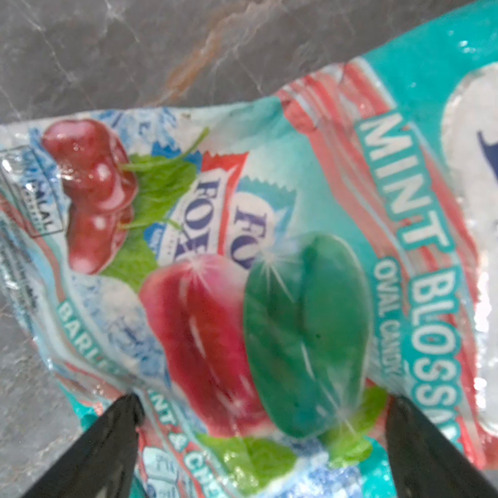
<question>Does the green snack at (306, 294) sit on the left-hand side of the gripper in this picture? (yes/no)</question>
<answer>no</answer>
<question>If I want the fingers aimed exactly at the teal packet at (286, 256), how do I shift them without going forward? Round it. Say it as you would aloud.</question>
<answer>one centimetre to the right, then five centimetres up</answer>
